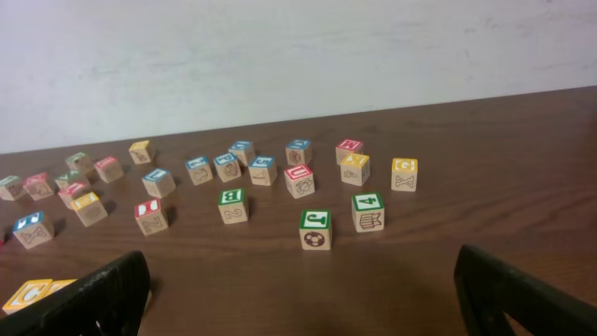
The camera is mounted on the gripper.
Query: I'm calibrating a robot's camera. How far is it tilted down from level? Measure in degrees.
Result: 32
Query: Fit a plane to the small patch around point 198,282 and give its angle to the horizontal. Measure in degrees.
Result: 0
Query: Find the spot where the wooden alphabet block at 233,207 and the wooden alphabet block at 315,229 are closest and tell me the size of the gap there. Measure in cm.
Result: 7.7
